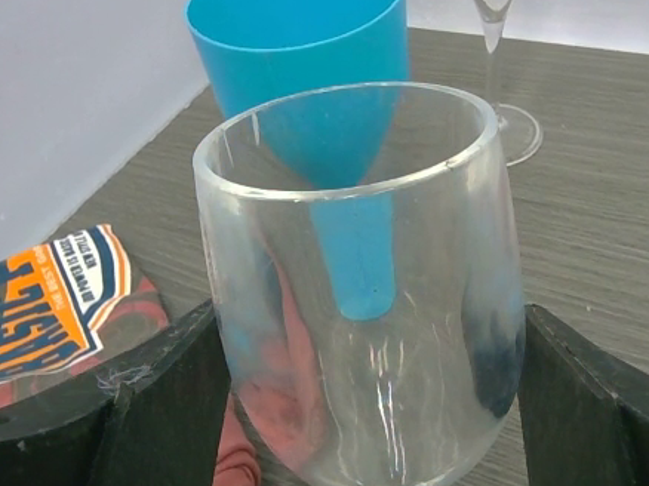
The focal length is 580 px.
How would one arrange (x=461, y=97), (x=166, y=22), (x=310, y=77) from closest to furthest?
1. (x=461, y=97)
2. (x=310, y=77)
3. (x=166, y=22)

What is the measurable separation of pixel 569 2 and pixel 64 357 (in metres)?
0.442

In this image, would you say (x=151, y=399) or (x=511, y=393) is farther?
(x=511, y=393)

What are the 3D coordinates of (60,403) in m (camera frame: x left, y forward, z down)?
(0.038, 0.086, 0.023)

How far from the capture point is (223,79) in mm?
205

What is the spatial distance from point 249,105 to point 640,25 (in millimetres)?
381

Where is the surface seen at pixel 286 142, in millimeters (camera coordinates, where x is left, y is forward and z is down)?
(9, 141, -24)

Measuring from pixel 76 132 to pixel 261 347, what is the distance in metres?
0.433

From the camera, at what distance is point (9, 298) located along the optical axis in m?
0.334

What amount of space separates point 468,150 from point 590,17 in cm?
43.6

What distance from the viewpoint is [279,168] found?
14.2 centimetres

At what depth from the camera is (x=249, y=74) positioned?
195 mm

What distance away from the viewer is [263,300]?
10.7cm

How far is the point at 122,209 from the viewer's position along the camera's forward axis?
0.414 metres

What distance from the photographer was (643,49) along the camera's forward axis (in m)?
0.448

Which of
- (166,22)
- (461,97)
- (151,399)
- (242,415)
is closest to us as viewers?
(151,399)

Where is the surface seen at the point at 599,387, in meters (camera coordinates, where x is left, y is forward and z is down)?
(-0.044, 0.088, 0.023)

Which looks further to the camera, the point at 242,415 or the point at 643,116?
the point at 643,116

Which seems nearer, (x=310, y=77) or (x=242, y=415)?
(x=310, y=77)

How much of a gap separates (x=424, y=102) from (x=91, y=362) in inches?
8.57

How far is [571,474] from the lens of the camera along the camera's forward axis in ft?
0.320

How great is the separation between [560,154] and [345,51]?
0.765ft

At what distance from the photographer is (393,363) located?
0.107 meters
